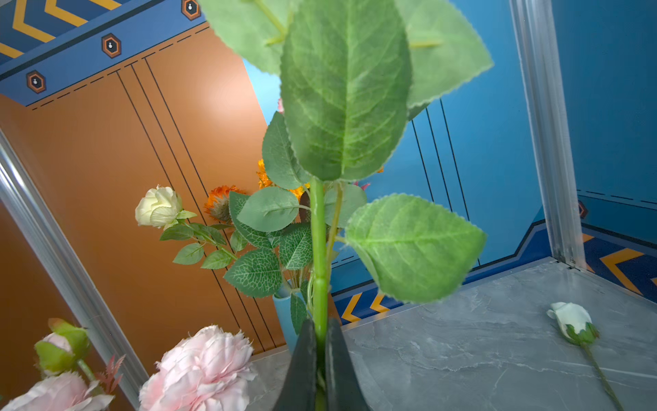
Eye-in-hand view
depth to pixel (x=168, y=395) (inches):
6
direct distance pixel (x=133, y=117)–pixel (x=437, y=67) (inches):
27
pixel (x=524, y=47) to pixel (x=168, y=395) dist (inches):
30
